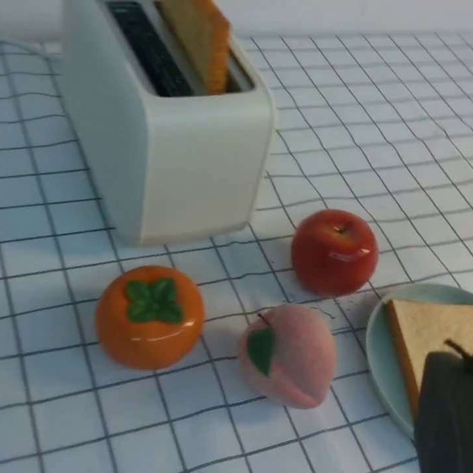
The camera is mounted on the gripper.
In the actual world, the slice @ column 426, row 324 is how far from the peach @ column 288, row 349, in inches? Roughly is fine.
approximately 7 inches
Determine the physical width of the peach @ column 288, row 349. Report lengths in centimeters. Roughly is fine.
approximately 8 centimeters
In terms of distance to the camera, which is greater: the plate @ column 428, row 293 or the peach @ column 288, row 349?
the plate
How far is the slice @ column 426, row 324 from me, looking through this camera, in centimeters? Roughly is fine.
approximately 54 centimeters
